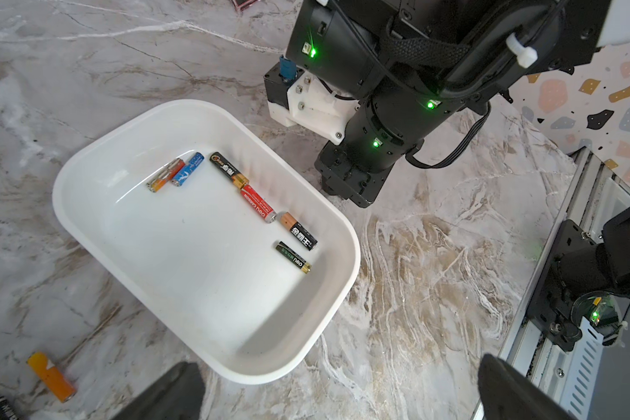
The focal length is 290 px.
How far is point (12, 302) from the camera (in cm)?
24.0
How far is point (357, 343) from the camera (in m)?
0.312
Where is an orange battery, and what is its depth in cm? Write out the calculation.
Position in the image: (40, 363)
Edge pixels: (32, 354), (70, 397)
Size in the image = √((70 − 32)² + (397 − 354)²) = 57 px
True size ≈ 4.3 cm
Distance = focal length × true size ÷ size in the image = 290 × 4.3 ÷ 57 = 21.9 cm
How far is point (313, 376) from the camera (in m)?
0.286
